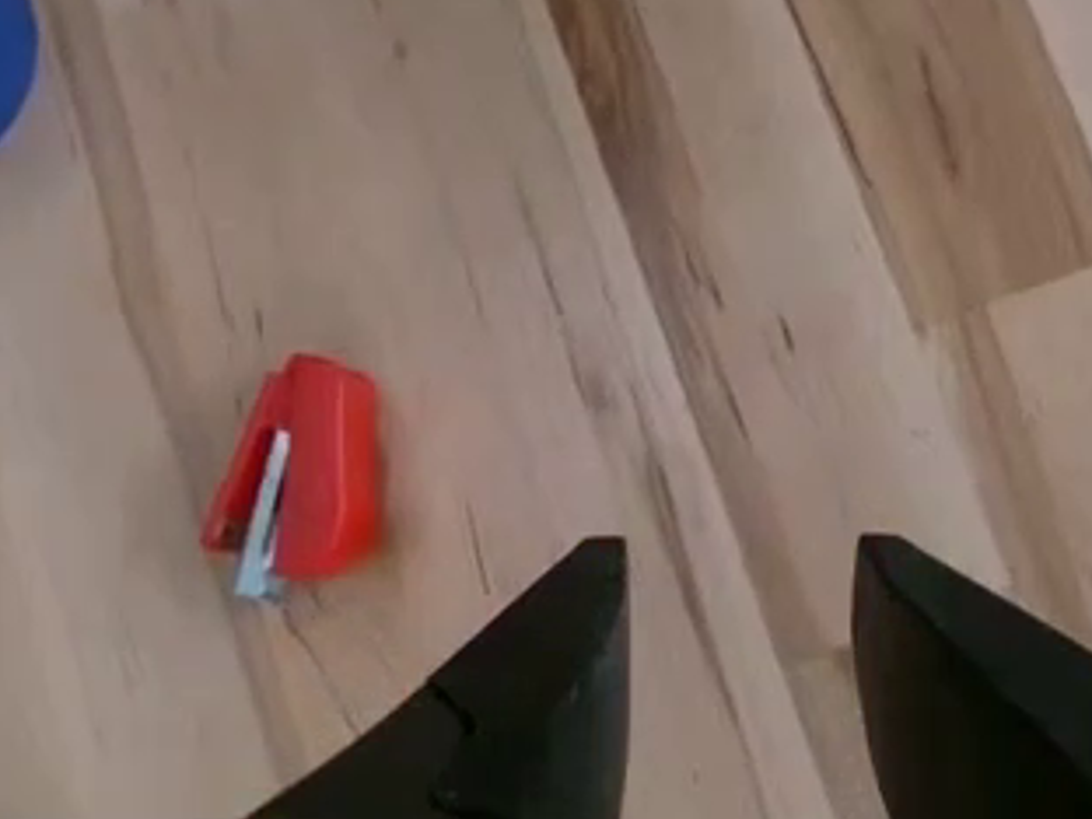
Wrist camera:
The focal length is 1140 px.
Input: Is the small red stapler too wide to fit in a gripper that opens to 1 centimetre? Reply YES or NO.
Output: YES
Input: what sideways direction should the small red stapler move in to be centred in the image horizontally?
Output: right
